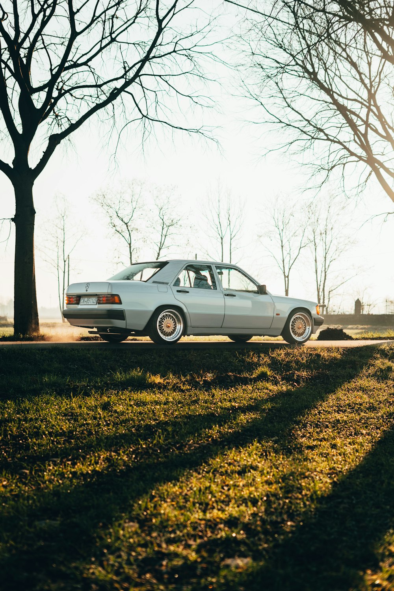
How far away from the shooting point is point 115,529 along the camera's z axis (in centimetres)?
335

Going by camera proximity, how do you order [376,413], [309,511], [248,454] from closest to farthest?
[309,511] → [248,454] → [376,413]

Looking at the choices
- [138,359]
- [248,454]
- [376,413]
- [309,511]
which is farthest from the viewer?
[138,359]

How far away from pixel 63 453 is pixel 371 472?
2830 mm

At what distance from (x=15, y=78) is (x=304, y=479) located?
13826 millimetres

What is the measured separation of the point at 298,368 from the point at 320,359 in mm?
942

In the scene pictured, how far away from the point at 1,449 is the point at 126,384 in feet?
8.08

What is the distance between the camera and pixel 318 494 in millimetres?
4035

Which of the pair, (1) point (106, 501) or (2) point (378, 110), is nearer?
(1) point (106, 501)

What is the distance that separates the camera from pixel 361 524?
3582 mm

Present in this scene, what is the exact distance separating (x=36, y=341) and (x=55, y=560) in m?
9.46

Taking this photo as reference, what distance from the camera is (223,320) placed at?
413 inches

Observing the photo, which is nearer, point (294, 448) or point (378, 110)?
point (294, 448)

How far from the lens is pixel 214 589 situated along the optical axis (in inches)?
107

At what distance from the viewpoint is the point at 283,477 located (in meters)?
4.34

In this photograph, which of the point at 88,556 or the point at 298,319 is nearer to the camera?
the point at 88,556

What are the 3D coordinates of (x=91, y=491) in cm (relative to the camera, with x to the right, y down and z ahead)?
(-82, 152, 402)

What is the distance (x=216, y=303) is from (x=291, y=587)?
7693 millimetres

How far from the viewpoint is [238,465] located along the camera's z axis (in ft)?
15.0

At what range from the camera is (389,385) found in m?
8.52

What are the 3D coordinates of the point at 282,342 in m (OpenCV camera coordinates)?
(2.15, 1.17, 13.02)

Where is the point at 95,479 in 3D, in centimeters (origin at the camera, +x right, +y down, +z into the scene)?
(-84, 151, 425)

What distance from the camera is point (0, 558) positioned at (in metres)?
3.02
